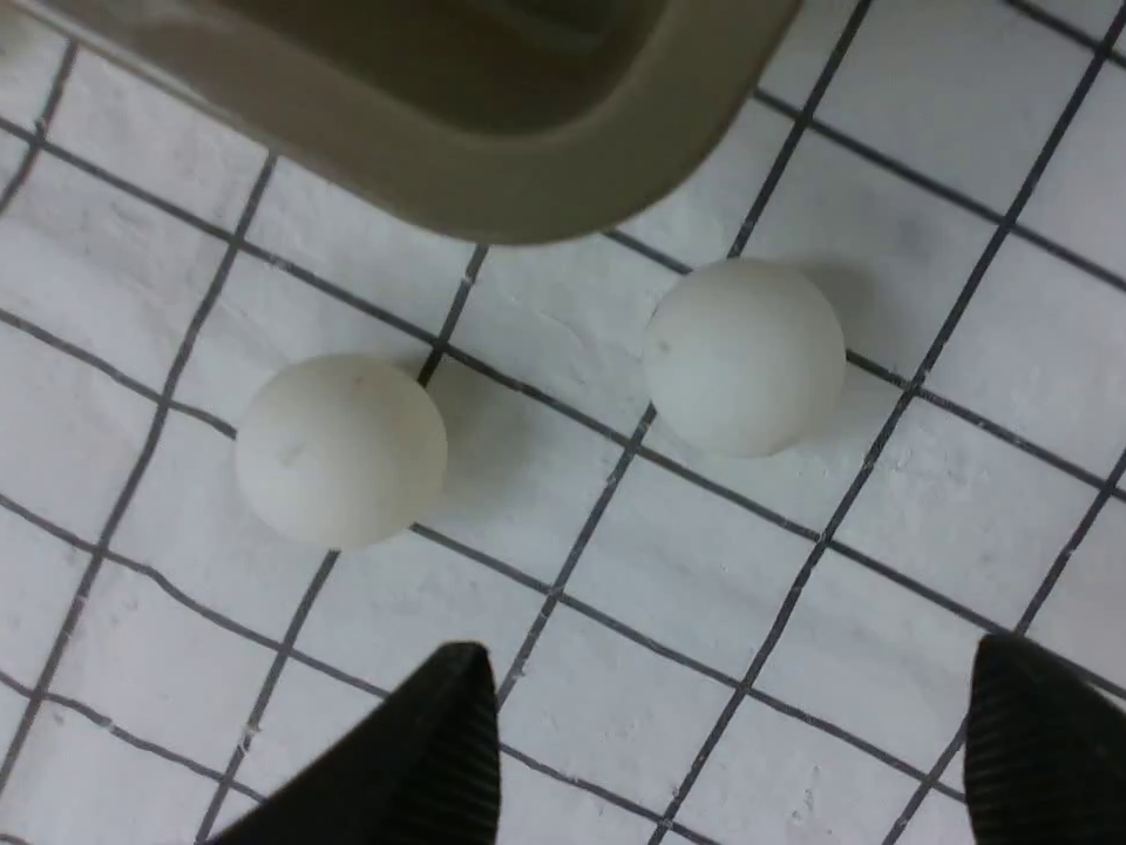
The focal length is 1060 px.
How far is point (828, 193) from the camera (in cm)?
22.5
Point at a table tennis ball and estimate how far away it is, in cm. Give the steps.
Pixel: (340, 444)
Endpoints: (340, 355), (340, 547)
Span in pixels = 547 − 355 = 192 px
True span ≈ 3.8 cm
Distance from the camera = focal length × true span ÷ span in pixels = 1060 × 3.8 ÷ 192 = 21.0 cm
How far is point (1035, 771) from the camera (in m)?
0.097
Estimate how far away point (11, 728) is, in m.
0.251
